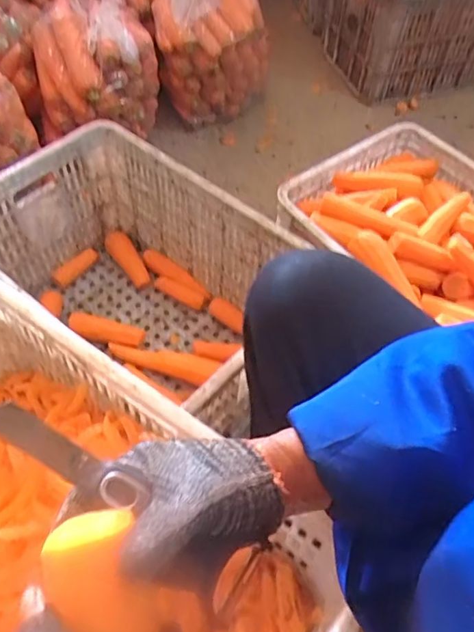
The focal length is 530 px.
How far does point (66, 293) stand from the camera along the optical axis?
1.057m

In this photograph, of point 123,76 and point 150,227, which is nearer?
point 150,227

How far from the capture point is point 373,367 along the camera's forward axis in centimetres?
37.9

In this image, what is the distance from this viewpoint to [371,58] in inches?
61.01

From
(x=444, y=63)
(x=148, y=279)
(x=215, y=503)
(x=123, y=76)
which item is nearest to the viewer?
(x=215, y=503)

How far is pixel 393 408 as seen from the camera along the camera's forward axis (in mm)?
343

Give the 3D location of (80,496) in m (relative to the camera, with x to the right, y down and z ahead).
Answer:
(-0.093, 0.107, 0.309)

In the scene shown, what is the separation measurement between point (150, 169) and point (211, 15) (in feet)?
1.666

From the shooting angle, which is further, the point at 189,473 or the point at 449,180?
the point at 449,180

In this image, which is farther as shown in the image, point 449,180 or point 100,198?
point 100,198

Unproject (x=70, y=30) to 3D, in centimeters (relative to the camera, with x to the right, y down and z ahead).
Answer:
(-35.7, -61.3, 115.2)

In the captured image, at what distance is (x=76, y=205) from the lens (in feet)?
3.492

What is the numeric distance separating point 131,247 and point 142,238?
50 millimetres

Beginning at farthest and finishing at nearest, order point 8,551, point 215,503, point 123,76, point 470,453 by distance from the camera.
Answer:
point 123,76, point 8,551, point 470,453, point 215,503

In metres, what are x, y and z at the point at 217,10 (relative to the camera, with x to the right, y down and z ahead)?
(-0.046, -0.699, 1.232)

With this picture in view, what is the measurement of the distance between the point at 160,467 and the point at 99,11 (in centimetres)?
109.8

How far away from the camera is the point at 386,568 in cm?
37.3

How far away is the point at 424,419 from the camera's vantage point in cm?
33.8

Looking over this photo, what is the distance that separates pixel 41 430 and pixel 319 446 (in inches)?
6.84

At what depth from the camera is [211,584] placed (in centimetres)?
32.1

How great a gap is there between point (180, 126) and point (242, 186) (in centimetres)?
23.5

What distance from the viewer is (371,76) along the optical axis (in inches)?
63.03

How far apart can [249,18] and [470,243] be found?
2.603 feet
